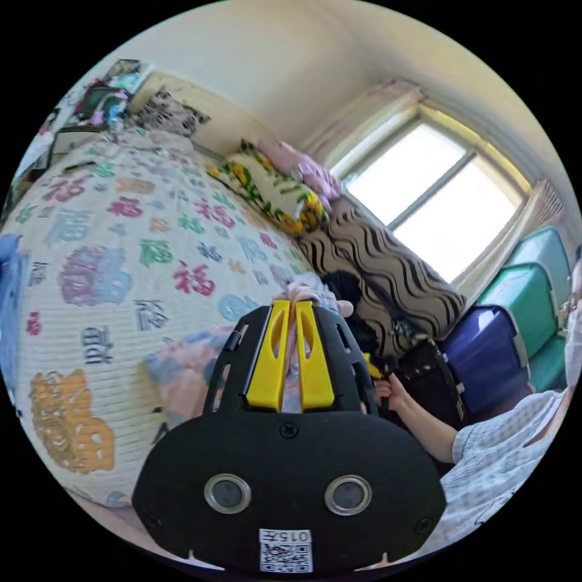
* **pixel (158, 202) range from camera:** 36.4 centimetres
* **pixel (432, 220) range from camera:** 90.5 centimetres
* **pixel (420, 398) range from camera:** 39.8 centimetres
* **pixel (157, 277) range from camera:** 26.1 centimetres
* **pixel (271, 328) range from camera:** 9.5 centimetres
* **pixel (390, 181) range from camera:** 105.4 centimetres
